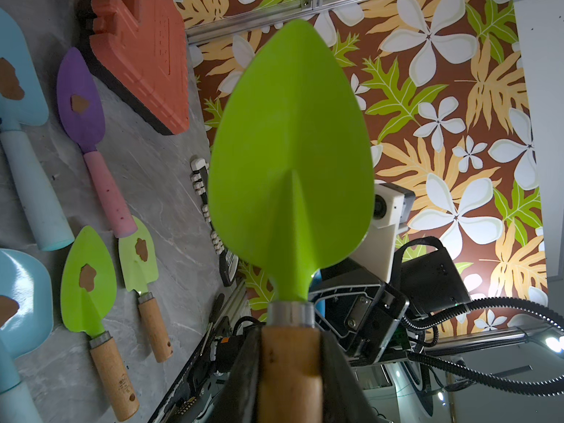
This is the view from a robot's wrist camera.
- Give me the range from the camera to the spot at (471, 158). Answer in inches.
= 28.2
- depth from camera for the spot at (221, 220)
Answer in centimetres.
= 9.9
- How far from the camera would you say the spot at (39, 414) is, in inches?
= 8.6
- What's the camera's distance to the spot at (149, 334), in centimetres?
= 34.1
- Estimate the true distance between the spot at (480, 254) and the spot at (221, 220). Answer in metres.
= 0.910
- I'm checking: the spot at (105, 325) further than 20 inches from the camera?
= No.
